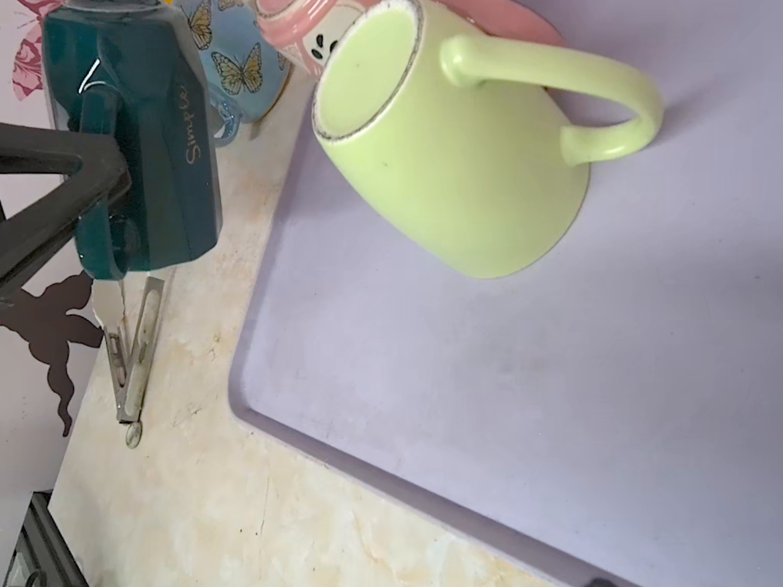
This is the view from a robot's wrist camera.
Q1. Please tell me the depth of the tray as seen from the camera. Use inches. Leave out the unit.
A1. 6.5

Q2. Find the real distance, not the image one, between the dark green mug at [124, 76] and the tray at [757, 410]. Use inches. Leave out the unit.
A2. 10.5

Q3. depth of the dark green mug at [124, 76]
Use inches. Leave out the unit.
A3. 9.0

